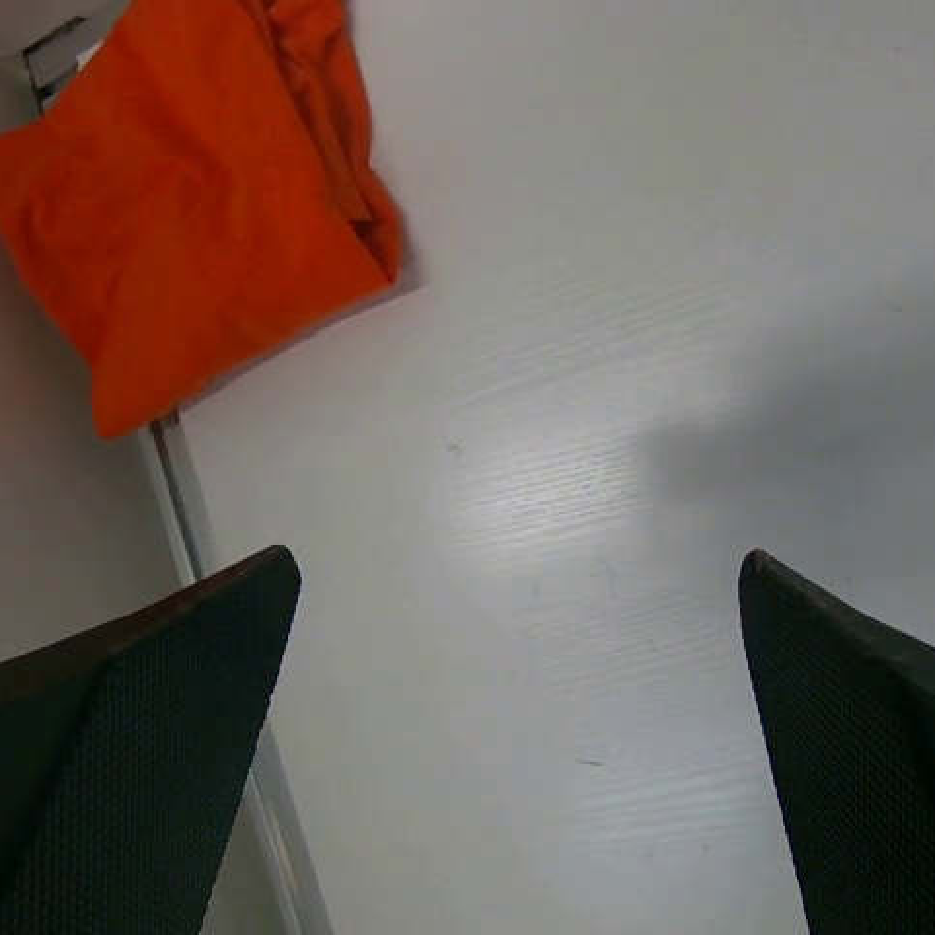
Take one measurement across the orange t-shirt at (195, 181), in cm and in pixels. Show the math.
True span: about 21.1 cm
Endpoints: (21, 275), (365, 91)
Apparent span = sqrt((365 - 21)^2 + (275 - 91)^2) = 390 px
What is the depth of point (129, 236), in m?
0.389
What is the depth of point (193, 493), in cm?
44.3
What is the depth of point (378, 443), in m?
0.397
